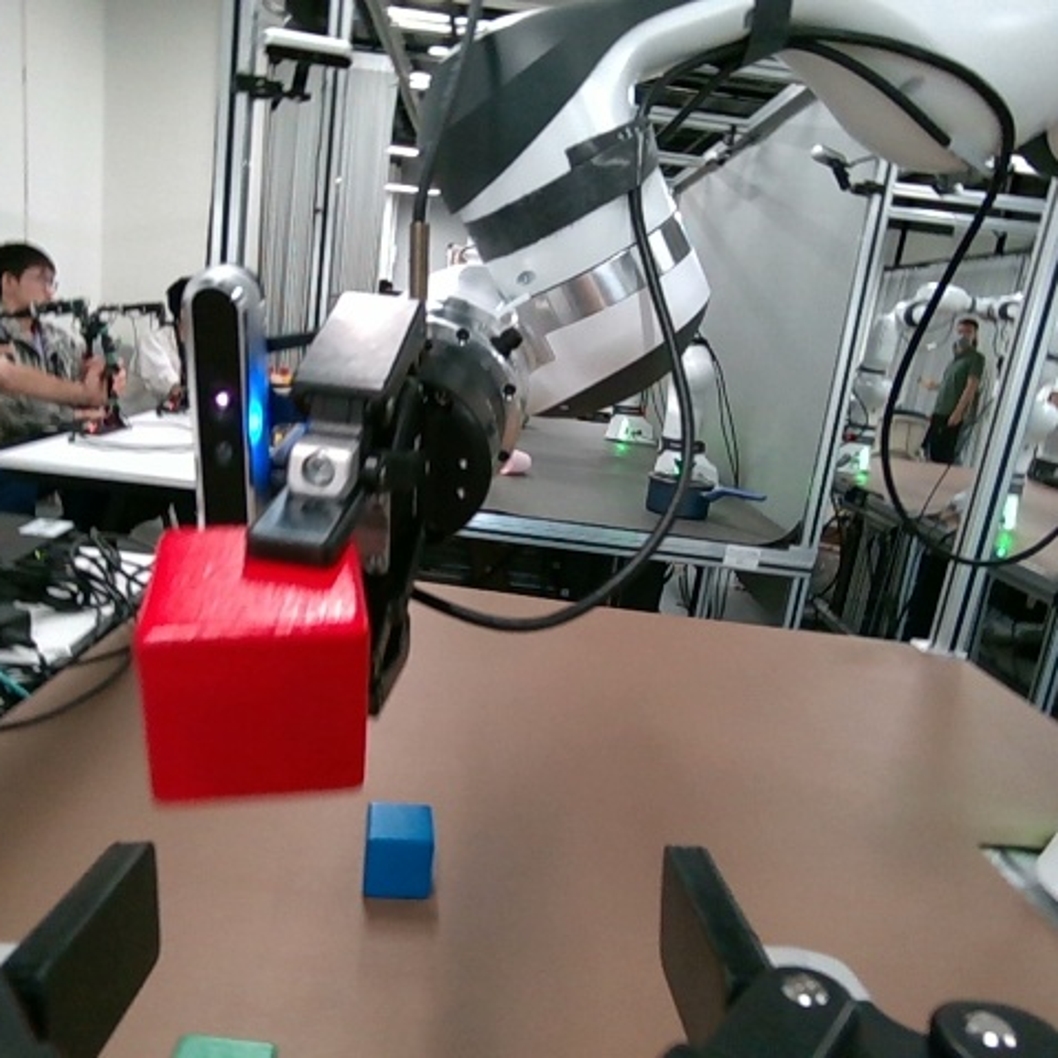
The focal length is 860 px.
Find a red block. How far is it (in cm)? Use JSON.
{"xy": [252, 662], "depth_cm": 25.0}
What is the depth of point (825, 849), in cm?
74.6
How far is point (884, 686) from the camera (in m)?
1.156
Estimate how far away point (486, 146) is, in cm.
39.8
